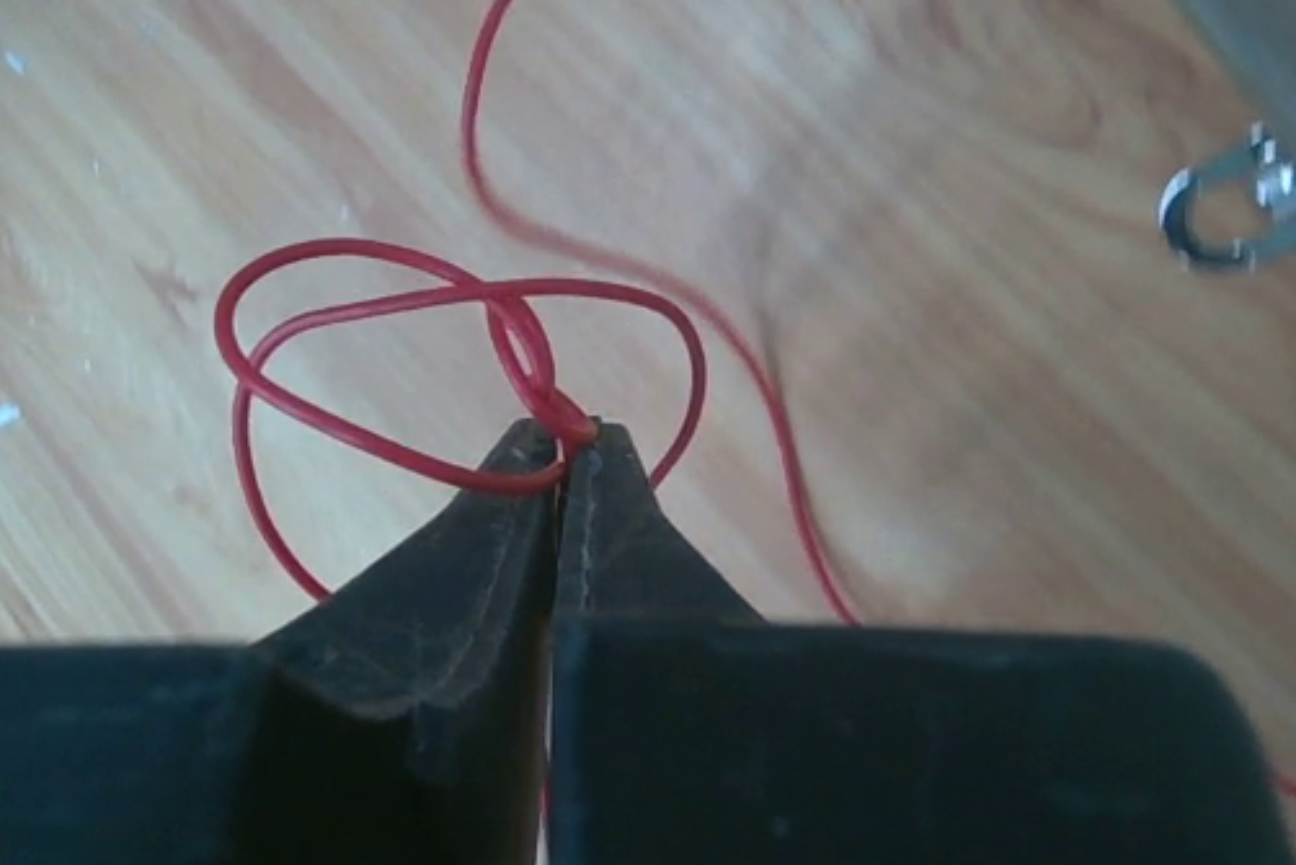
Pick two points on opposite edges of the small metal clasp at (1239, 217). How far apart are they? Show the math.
Actual size: about 1.5 cm
Endpoints: (1205, 162), (1267, 260)
Apparent size = sqrt((1267 - 1205)^2 + (260 - 162)^2) = 116 px
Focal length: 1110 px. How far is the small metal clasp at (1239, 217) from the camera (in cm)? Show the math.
Distance from the camera = focal length * actual size / apparent size = 1110 * 1.5 / 116 = 14.4 cm
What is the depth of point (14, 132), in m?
0.284
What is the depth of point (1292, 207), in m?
0.134
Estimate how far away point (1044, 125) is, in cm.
15.4
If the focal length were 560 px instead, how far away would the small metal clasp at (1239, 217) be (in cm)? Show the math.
Distance from the camera = focal length * actual size / apparent size = 560 * 1.5 / 116 = 7.2 cm
